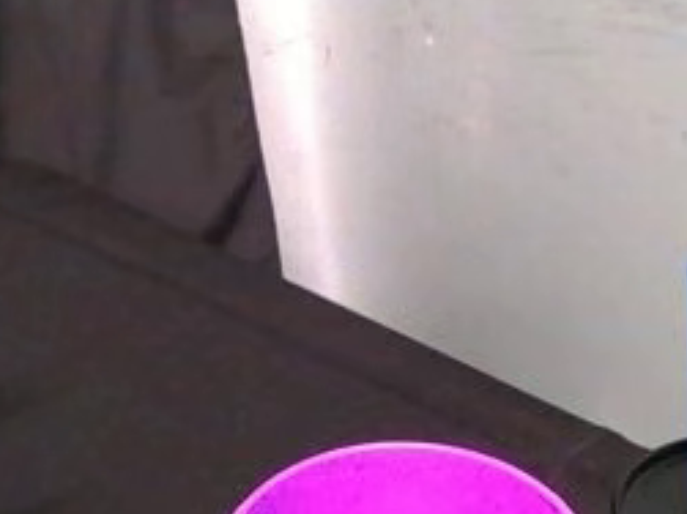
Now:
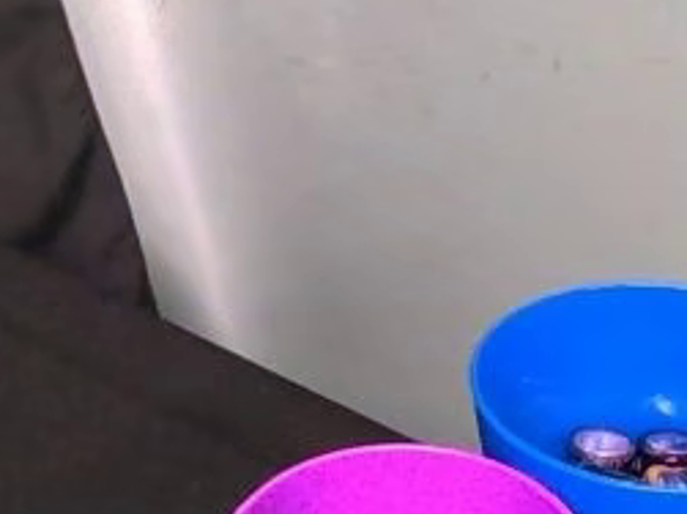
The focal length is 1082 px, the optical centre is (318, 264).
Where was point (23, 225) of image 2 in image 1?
[185, 243]
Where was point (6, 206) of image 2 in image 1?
[174, 224]
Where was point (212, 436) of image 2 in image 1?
[397, 395]
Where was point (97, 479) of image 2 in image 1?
[304, 418]
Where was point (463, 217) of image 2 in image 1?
[585, 266]
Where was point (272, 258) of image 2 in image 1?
[396, 297]
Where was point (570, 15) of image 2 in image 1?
out of view
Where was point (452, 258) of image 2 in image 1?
[570, 303]
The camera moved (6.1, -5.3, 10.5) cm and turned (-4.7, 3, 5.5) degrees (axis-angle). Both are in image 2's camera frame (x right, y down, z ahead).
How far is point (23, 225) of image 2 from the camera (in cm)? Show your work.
In image 1: (185, 243)
Lens distortion: small
Without the rotation = (185, 243) rotated by (4.7, -3, -5.5) degrees = (121, 169)
Disparity in x = 121 - 23 = 98 px
Pixels from centre = 121 - 318 = -197 px
Depth = (focal length * move right - pixels from centre * move ahead) / disparity = (1082 * 6.1 - (-197) * 10.5) / 98 = (6600.2 - (-2068.5)) / 98 = 8668.7 / 98 = 88.5 cm
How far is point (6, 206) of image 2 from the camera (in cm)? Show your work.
In image 1: (174, 224)
Lens distortion: small
Without the rotation = (174, 224) rotated by (4.7, -3, -5.5) degrees = (107, 151)
Disparity in x = 107 - 6 = 101 px
Pixels from centre = 107 - 318 = -211 px
Depth = (focal length * move right - pixels from centre * move ahead) / disparity = (1082 * 6.1 - (-211) * 10.5) / 101 = (6600.2 - (-2215.5)) / 101 = 8815.7 / 101 = 87.3 cm
